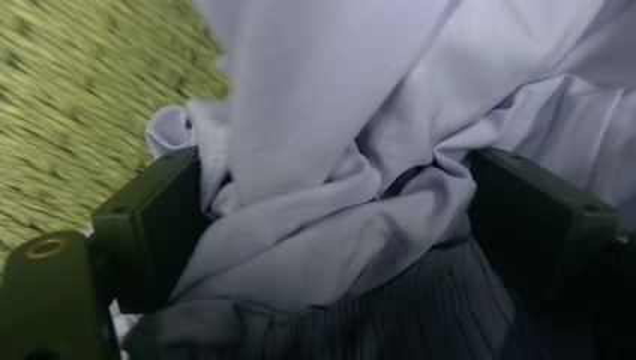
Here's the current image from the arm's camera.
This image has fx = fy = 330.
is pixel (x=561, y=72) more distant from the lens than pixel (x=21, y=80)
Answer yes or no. no
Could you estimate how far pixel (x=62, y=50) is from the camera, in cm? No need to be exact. 12 cm
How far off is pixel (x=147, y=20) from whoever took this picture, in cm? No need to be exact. 12 cm
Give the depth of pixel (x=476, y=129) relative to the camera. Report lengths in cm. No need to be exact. 10 cm
